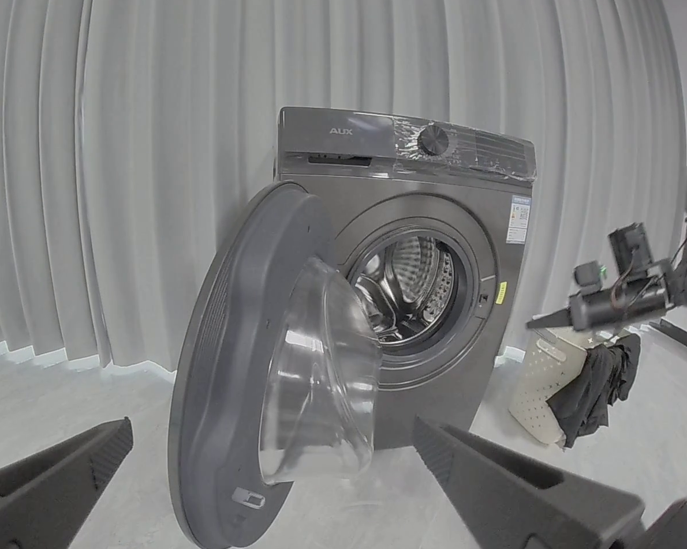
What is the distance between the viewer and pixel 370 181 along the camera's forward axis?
575 millimetres

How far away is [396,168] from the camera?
57.7cm

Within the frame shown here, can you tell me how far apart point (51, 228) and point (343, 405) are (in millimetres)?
1157

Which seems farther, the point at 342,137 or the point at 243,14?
the point at 243,14

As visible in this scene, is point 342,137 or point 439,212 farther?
point 439,212

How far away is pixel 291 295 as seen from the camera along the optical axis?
270 mm

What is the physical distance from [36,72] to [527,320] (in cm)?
229.7

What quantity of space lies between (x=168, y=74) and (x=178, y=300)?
768 millimetres

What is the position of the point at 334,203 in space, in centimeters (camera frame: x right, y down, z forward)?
(-1.4, -13.5, 57.2)

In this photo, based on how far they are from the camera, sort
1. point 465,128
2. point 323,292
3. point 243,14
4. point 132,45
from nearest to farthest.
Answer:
point 323,292 → point 465,128 → point 132,45 → point 243,14

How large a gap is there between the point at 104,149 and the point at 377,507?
52.02 inches

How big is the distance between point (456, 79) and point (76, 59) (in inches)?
52.51

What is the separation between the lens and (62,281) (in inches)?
31.23

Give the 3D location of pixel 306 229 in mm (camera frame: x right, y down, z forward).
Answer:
(-37, -46, 308)

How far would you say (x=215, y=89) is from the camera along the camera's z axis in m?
0.77

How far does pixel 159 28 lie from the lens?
0.66m

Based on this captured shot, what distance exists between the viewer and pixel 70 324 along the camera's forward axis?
843 millimetres

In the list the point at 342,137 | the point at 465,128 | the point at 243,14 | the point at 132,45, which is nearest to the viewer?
the point at 342,137

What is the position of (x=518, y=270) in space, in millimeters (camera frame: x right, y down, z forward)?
(445, -9, 735)

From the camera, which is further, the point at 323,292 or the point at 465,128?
the point at 465,128

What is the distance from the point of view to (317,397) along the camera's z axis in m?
0.26

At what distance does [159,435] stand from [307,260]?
0.80 meters

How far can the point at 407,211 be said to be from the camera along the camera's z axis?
0.62 m
